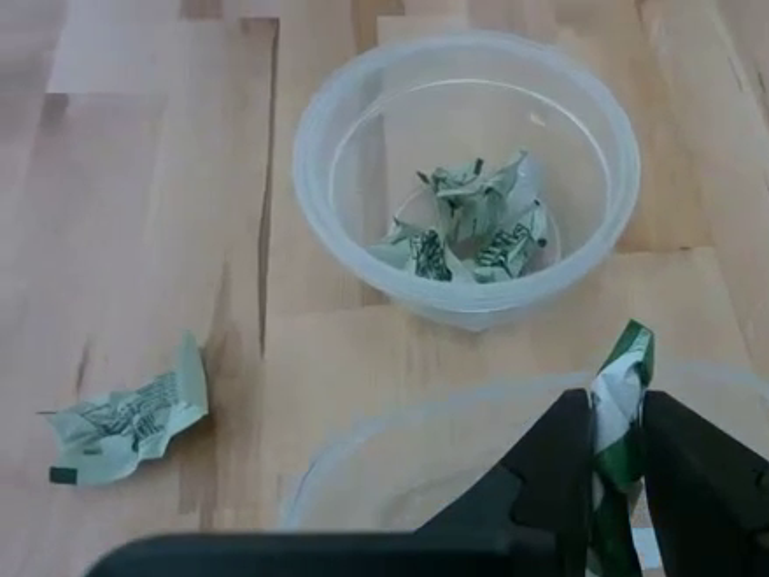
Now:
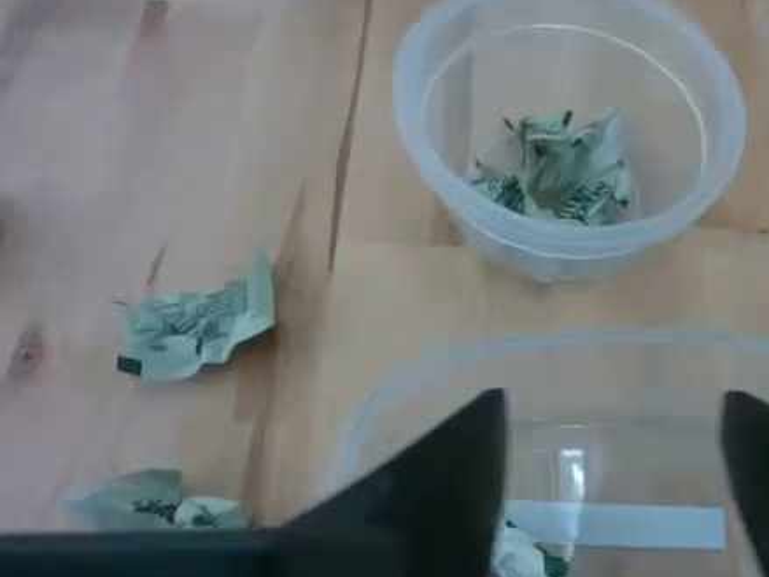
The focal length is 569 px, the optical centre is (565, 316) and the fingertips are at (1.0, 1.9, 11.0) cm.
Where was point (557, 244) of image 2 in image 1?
[474, 300]
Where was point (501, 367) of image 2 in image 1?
[440, 420]
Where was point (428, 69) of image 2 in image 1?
[331, 143]
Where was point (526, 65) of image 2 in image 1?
[434, 117]
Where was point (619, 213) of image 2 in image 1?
[538, 253]
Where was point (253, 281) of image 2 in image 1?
[180, 373]
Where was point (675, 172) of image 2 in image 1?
[585, 207]
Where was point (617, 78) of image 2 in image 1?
[521, 120]
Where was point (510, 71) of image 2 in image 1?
[420, 124]
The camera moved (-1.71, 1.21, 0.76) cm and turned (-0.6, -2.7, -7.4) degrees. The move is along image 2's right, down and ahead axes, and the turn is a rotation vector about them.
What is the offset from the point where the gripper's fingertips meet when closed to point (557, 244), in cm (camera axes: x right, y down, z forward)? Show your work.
Same point in image 1: (474, 300)
Lens distortion: small
Corrected for the turn = (474, 300) rotated by (0.6, 2.7, 7.4) degrees = (504, 284)
Shift in x = 504 - 557 = -53 px
Pixels from centre = 504 - 565 = -61 px
Depth = (focal length · move right - pixels from centre · move ahead) / shift = (569 · (-1.71) - (-61) · 0.76) / (-53) = (-972.99 - (-46.36)) / (-53) = -926.63 / (-53) = 17.5 cm
Right of the camera = (x - centre x) · depth / focal length = (557 - 565) · 17.5 / 569 = -0.2 cm
Down from the camera = (y - centre y) · depth / focal length = (244 - 316) · 17.5 / 569 = -2.2 cm
From the fingertips = (right, down, depth) - fingertips = (-0.2, -2.2, 17.5) - (1.0, 1.9, 11.0) = (-1.2, -4.1, 6.5) cm
If I closed now, would that point be between the fingertips? no
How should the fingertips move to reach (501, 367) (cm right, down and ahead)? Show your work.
Same point in image 1: (440, 420)
Lens distortion: small
Corrected for the turn = (440, 420) rotated by (0.6, 2.7, 7.4) degrees = (456, 398)
Shift in x = 456 - 501 = -45 px
Pixels from centre = 456 - 565 = -109 px
Depth = (focal length · move right - pixels from centre · move ahead) / shift = (569 · (-1.71) - (-109) · 0.76) / (-45) = (-972.99 - (-82.84)) / (-45) = -890.15 / (-45) = 19.8 cm
Right of the camera = (x - centre x) · depth / focal length = (501 - 565) · 19.8 / 569 = -2.2 cm
Down from the camera = (y - centre y) · depth / focal length = (367 - 316) · 19.8 / 569 = 1.8 cm
From the fingertips = (right, down, depth) - fingertips = (-2.2, 1.8, 19.8) - (1.0, 1.9, 11.0) = (-3.2, -0.1, 8.8) cm
If I closed now, would that point be between the fingertips? no
